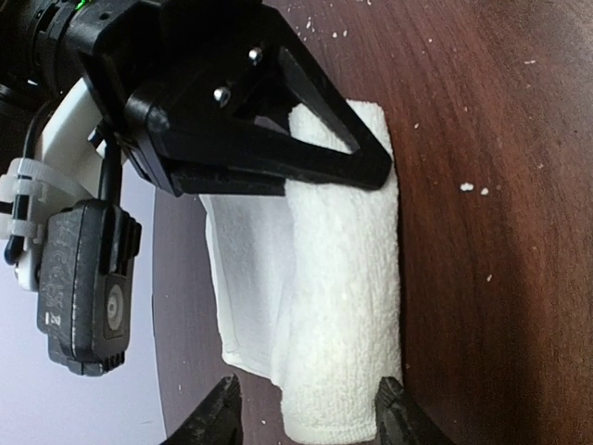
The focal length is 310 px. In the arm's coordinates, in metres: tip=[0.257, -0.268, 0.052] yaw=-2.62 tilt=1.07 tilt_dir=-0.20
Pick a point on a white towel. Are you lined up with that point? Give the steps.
White towel: at (306, 273)
Where the gripper would land if lowered straight down: (307, 393)
Error right in the picture ≈ -0.001 m
Error up in the picture ≈ 0.040 m
Picture right, in the arm's axes = (cos(yaw), sin(yaw)) = (cos(-2.62), sin(-2.62)) = (-0.867, -0.498)
Picture up, in the arm's axes = (-sin(yaw), cos(yaw)) = (0.498, -0.867)
Move = error right × picture right + error up × picture up = -0.001 × (-0.867, -0.498) + 0.040 × (0.498, -0.867) = (0.021, -0.034) m
Goal = tip + move = (0.257, -0.268) + (0.021, -0.034) = (0.278, -0.302) m
Distance to move = √(0.021² + (-0.034)²) = 0.040 m
Lined up (within 0.02 m)? 0.040 ≥ 0.02, so no
